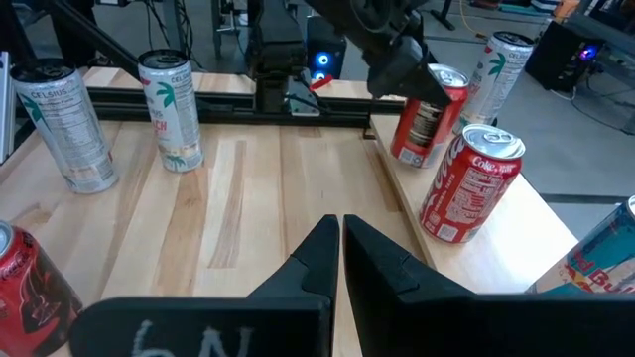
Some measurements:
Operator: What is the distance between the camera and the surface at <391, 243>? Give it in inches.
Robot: approximately 3.2 inches
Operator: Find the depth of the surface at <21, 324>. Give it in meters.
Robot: approximately 0.234 meters
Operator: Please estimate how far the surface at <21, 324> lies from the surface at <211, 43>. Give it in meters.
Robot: approximately 2.828 meters
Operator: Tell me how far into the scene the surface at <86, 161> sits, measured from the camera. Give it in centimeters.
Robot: approximately 37.8 centimeters
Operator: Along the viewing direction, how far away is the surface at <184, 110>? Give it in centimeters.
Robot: approximately 39.7 centimeters
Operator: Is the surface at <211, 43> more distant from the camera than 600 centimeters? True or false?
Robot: false
